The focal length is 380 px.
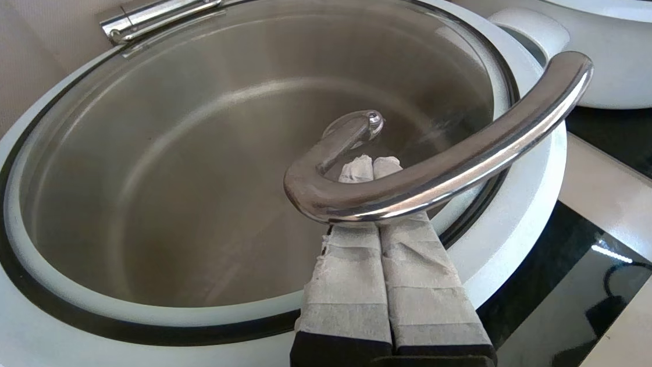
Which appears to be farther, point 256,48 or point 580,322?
point 256,48

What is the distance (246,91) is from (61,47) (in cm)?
17.2

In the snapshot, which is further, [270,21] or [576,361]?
[270,21]

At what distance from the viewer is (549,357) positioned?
27.6cm

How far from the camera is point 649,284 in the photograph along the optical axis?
30.5 centimetres

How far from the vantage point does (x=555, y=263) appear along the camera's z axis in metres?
0.32

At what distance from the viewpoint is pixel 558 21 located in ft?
1.14

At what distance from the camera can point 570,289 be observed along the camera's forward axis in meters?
0.31

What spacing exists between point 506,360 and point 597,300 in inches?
3.84

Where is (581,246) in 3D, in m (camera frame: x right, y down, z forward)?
(0.230, 0.057, 0.328)

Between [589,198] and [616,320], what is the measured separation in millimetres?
120

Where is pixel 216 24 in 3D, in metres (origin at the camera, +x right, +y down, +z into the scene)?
(-0.099, -0.143, 0.348)

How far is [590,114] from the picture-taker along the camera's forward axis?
411mm

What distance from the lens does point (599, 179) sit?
369 mm

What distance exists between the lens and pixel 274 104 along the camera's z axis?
1.214ft

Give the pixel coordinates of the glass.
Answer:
(142, 182)

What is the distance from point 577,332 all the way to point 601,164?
0.617 ft
